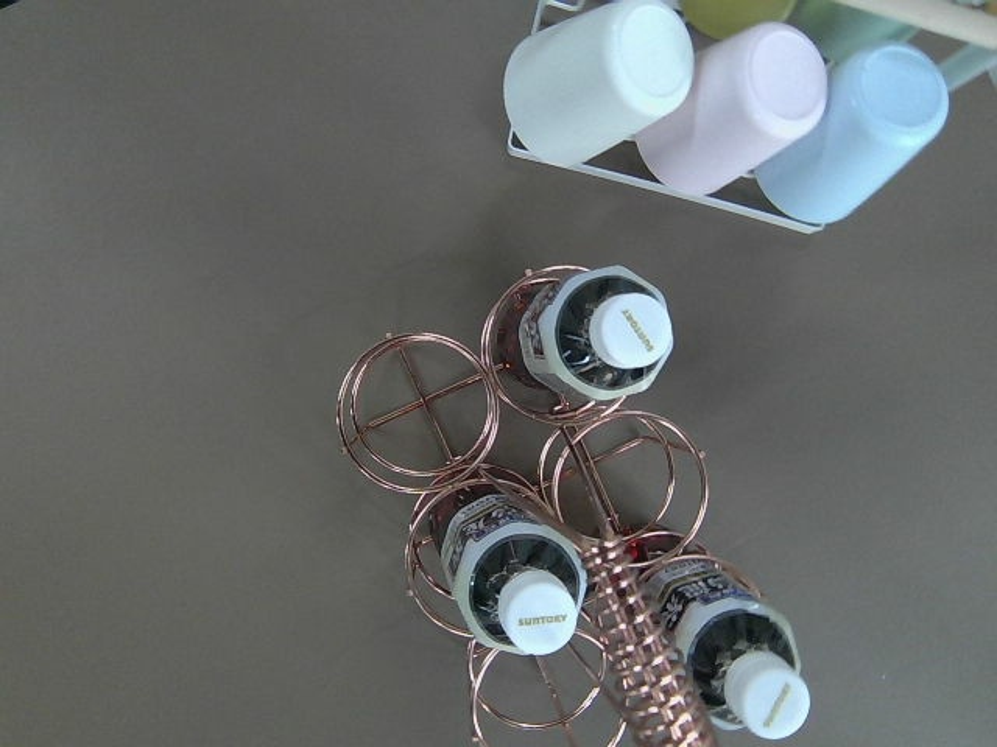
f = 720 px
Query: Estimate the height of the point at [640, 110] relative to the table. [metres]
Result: It's 0.177 m up.
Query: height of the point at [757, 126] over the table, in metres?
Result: It's 0.174 m up.
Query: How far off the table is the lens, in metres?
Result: The camera is at 0.507 m.
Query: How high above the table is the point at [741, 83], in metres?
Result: It's 0.178 m up.
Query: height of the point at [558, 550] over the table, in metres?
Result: It's 0.163 m up.
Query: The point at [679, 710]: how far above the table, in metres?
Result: Its height is 0.164 m.
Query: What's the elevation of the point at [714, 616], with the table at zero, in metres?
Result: Its height is 0.133 m.
